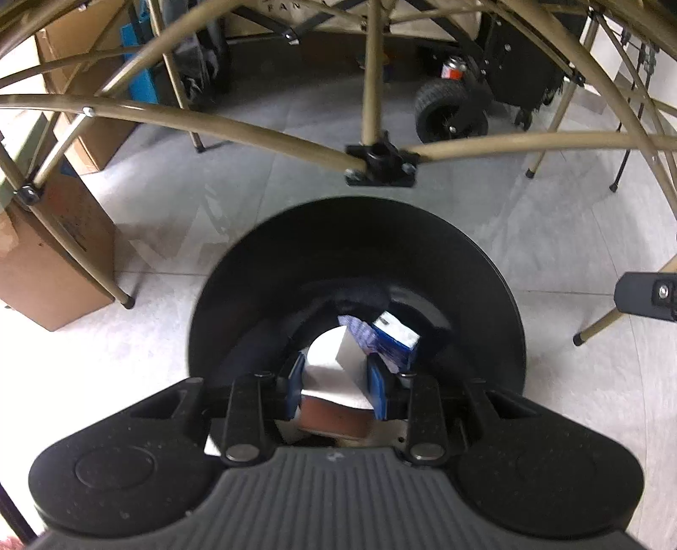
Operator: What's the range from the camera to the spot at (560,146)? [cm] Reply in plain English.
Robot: Measured from the camera, the spot at (560,146) is 16.3 cm away.
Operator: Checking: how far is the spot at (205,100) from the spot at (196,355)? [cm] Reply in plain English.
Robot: As the crow flies, the spot at (205,100) to the spot at (196,355) is 67.8 cm.
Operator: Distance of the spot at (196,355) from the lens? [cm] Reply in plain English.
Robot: The spot at (196,355) sits 18.3 cm from the camera.
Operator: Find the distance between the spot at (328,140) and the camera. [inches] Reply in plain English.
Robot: The spot at (328,140) is at a depth of 27.5 in.
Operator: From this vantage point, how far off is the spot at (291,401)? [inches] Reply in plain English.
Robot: In camera coordinates, the spot at (291,401) has a depth of 3.9 in.
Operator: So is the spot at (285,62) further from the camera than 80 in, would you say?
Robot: Nope.
